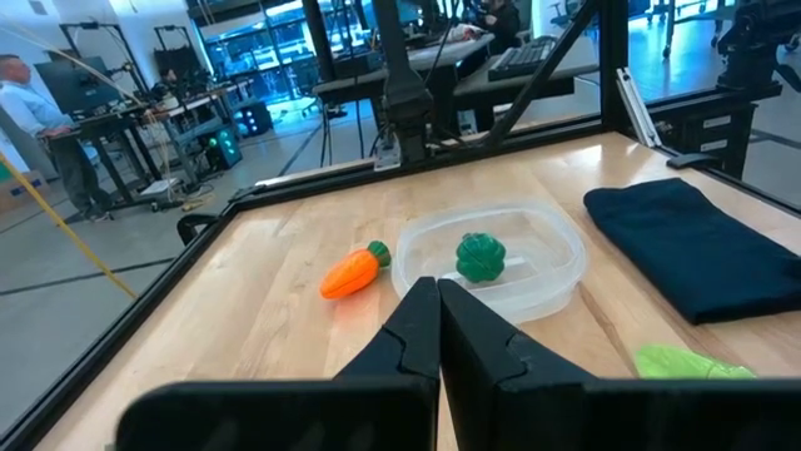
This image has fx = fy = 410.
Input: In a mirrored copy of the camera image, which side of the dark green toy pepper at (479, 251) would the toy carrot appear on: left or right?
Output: right
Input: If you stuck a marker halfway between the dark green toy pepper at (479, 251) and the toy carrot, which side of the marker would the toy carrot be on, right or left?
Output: left
